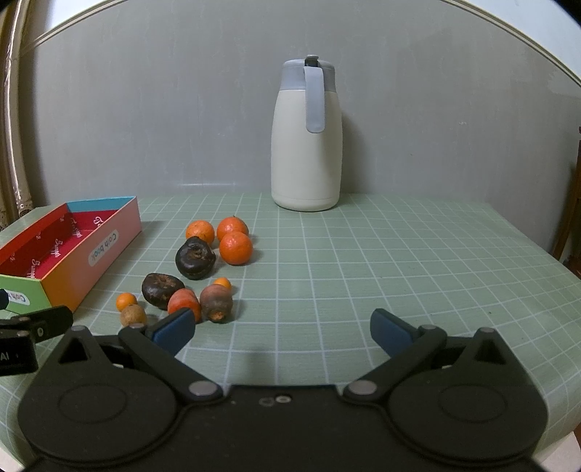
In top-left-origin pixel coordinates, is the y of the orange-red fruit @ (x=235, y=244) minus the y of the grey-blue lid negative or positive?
positive
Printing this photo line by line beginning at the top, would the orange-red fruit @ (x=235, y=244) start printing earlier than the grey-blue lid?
no
